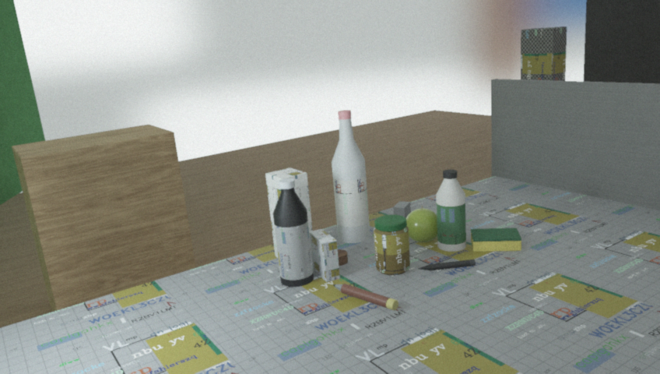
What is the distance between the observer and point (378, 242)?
110.0 cm

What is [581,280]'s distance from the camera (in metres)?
1.022

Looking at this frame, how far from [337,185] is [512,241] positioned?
0.396 metres

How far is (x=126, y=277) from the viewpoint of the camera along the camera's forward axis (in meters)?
2.460

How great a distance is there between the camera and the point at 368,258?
3.946 feet

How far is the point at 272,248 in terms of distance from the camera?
130.7 centimetres

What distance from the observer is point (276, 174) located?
1.182m

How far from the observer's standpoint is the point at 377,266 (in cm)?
112.5

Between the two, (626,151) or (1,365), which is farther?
(626,151)

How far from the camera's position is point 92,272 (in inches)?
93.46

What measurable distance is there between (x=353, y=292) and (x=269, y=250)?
329 mm

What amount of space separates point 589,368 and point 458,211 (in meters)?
0.460

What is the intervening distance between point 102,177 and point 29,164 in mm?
275

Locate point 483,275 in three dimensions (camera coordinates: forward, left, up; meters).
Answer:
(1.077, -0.296, -0.170)

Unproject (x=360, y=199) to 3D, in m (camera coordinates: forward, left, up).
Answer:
(1.272, -0.070, -0.029)

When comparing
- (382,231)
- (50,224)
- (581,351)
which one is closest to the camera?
(581,351)

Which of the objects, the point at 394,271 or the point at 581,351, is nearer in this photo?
the point at 581,351
